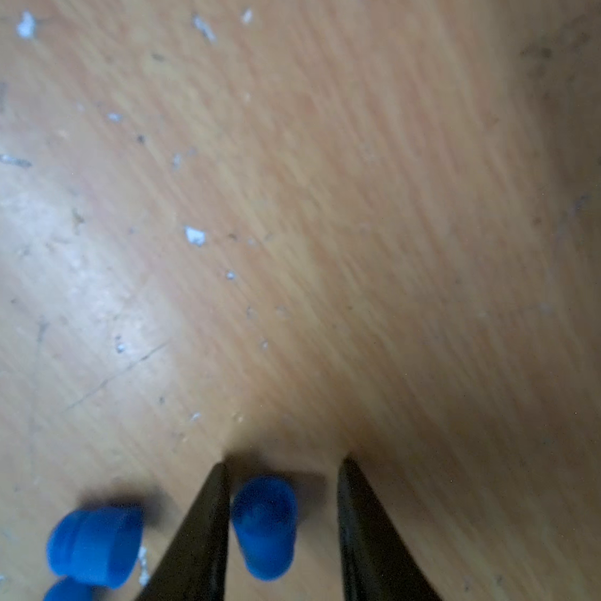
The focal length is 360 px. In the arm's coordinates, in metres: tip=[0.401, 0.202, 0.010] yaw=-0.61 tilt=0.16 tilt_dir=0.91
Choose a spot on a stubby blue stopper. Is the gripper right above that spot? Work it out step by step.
Stubby blue stopper: pixel (266, 499)
Spot straight below the gripper: (276, 482)
Error right in the image ≈ -0.003 m
Error up in the image ≈ 0.003 m
Image right, in the arm's axes = (cos(yaw), sin(yaw)) = (cos(-0.61), sin(-0.61)) = (0.820, -0.573)
Image up, in the arm's axes = (-sin(yaw), cos(yaw)) = (0.573, 0.820)
Move = error right · image right + error up · image up = -0.003 · (0.820, -0.573) + 0.003 · (0.573, 0.820) = (-0.001, 0.004) m
Target = tip + move = (0.401, 0.202) + (-0.001, 0.004) = (0.400, 0.206) m
Length of the move = √((-0.001)² + 0.004²) = 0.004 m
Lined up (within 0.02 m)? 0.004 < 0.02, so yes
